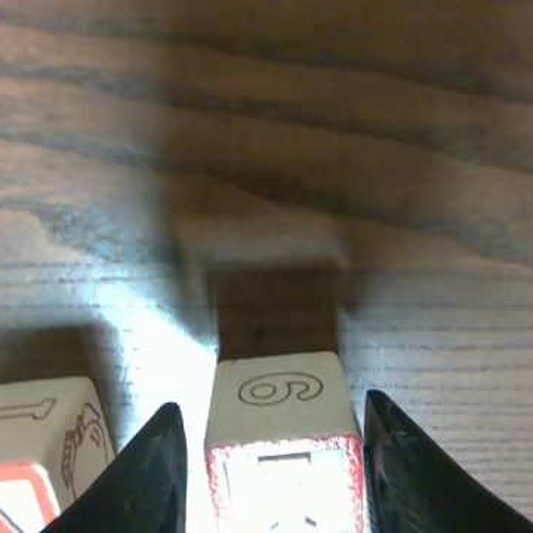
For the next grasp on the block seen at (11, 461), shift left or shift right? left
